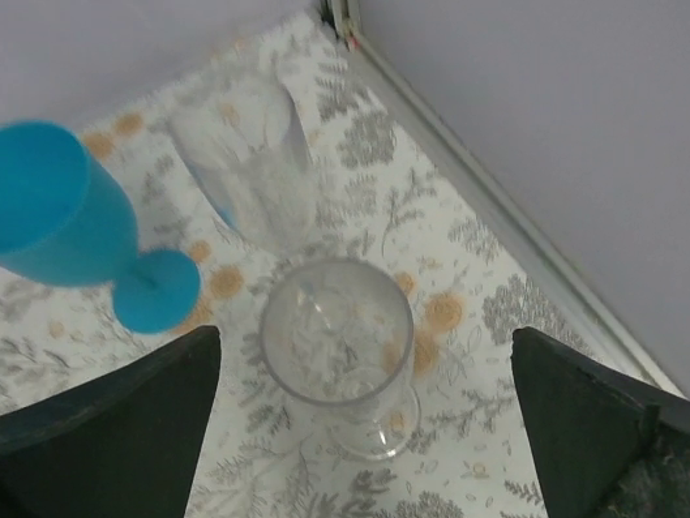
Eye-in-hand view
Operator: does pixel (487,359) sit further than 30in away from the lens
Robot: nope
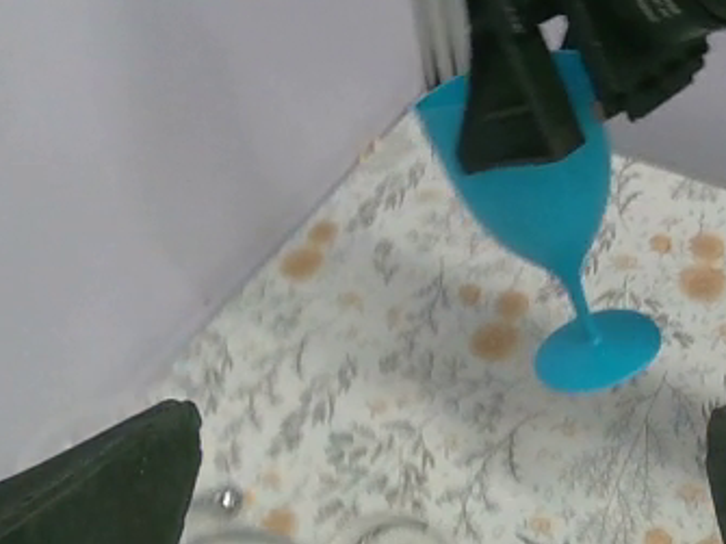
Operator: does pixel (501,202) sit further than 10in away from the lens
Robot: yep
